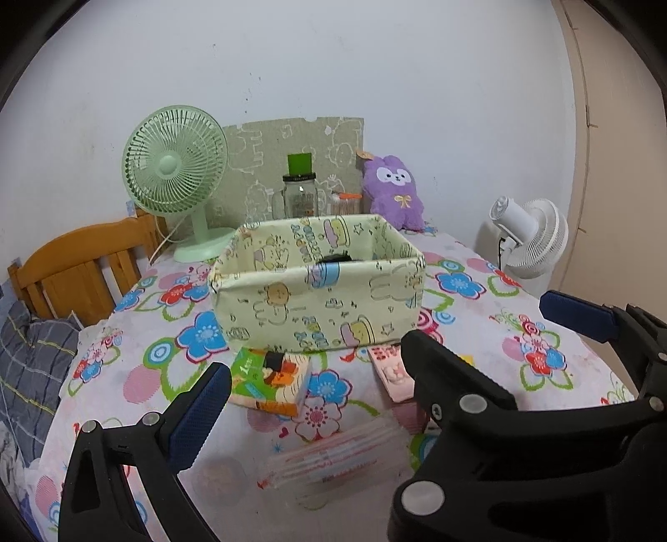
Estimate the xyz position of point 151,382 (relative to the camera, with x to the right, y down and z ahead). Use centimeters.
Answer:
(-20.0, 9.9, 21.1)

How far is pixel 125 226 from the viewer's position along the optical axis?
0.508 meters

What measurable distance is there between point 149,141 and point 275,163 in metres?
0.336

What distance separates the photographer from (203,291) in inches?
14.50

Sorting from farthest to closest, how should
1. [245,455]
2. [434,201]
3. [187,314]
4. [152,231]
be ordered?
[434,201] → [152,231] → [187,314] → [245,455]

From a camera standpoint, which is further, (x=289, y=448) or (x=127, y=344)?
(x=127, y=344)

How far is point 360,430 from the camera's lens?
0.578 feet

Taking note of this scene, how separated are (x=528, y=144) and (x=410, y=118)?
1.818 feet

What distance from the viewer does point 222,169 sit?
0.398 meters

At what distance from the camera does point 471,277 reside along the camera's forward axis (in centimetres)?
38.6

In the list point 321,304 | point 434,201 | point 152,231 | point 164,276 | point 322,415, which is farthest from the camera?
point 434,201

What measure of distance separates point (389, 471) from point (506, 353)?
0.613 feet

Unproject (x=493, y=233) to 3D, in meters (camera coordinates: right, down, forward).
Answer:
(0.601, -0.221, 0.830)

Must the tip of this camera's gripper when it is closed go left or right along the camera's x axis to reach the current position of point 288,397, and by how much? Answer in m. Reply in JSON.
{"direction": "left", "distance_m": 0.037}

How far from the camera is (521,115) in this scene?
1.950ft

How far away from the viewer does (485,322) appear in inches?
11.22

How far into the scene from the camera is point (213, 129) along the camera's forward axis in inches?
13.53

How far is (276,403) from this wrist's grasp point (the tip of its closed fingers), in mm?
89

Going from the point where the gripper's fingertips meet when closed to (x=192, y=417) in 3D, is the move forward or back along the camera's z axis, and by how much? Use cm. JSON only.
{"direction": "back", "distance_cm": 6.0}

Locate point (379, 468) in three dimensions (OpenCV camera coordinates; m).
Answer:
(0.031, 0.128, 0.152)

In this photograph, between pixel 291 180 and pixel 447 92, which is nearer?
pixel 291 180

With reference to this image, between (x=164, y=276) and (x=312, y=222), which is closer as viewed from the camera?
(x=312, y=222)

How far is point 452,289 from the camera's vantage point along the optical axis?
0.353 metres

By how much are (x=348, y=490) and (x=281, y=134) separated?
2.242 ft

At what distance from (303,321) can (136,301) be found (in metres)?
0.343

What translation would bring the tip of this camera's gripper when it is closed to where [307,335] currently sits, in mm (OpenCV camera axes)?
(-27, 7, 109)

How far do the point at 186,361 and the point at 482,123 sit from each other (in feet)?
3.177
